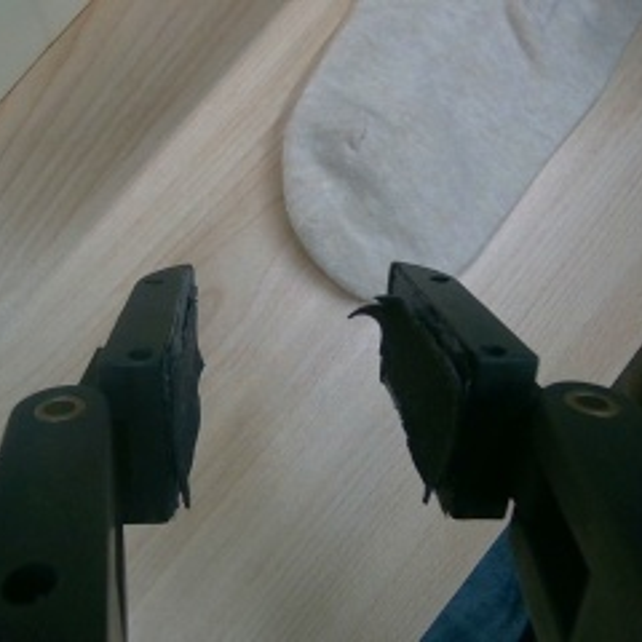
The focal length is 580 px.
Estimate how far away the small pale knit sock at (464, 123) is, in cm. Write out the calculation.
Real size ≈ 8.0 cm
Opposite edges: (335, 37), (535, 171)
Apparent size = √((535 - 335)² + (171 - 37)²) = 241 px
Depth = focal length × real size / apparent size = 580 × 8.0 / 241 = 19.3 cm
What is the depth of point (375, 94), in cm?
18.7
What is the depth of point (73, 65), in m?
0.174
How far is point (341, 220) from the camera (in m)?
0.185
